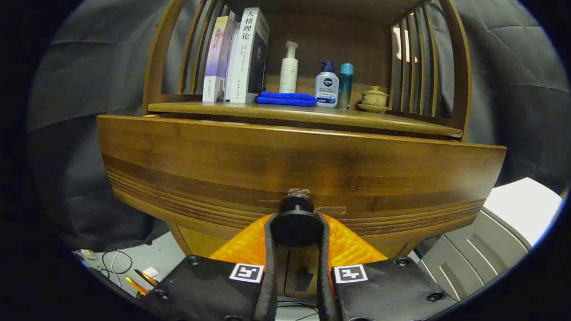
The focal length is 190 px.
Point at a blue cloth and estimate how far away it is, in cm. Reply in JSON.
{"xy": [296, 99], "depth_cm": 41.4}
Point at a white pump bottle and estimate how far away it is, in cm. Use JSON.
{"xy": [289, 68], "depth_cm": 44.7}
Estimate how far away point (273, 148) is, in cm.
14.1
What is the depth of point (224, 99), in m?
0.421
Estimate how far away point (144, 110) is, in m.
0.234
